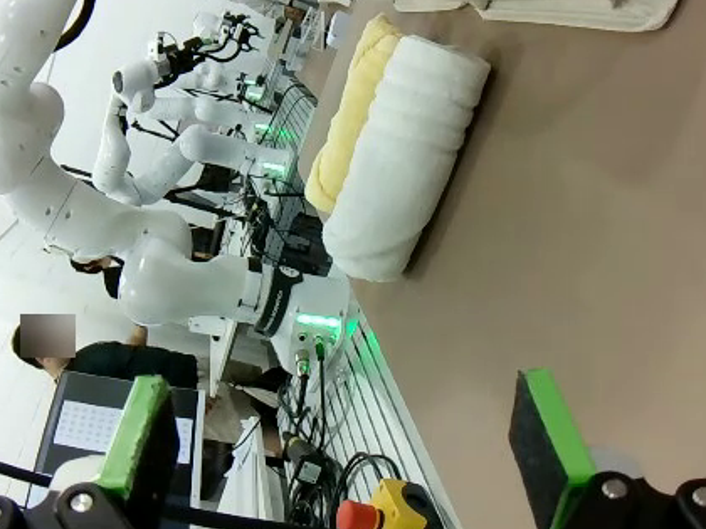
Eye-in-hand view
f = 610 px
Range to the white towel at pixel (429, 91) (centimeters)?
47.5 centimeters
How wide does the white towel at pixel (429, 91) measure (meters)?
0.082 meters
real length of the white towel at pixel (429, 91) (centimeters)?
20.7 centimeters
